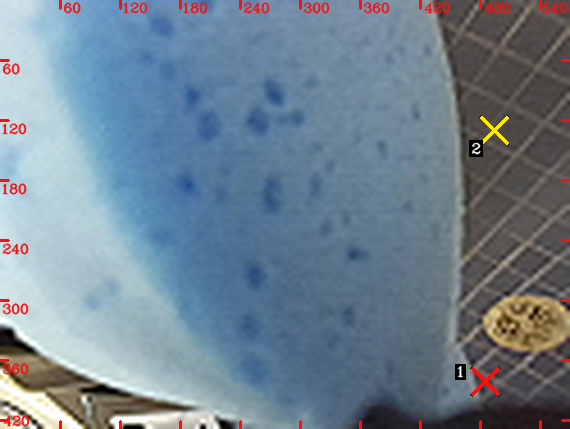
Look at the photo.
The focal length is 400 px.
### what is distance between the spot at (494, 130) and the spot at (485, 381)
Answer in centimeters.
52.1 cm.

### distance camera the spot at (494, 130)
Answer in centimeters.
58.7 cm.

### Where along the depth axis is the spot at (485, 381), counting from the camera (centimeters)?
82.3 cm.

